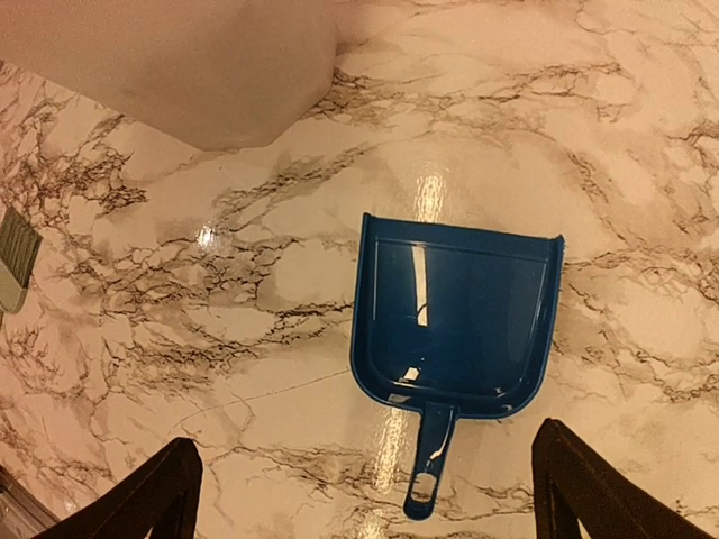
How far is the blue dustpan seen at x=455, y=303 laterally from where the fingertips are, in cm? From here, 6.3 centimeters to the right.
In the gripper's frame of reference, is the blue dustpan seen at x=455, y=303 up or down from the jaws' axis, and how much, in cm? Move the gripper 3.1 centimeters down.
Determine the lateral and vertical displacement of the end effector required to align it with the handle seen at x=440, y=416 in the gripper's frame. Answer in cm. It's 5.3 centimeters to the right and 8.5 centimeters down.
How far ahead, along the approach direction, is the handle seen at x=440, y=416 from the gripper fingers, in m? 0.092 meters more.
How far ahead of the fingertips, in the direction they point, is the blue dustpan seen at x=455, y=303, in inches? 5.2 inches along the approach axis.
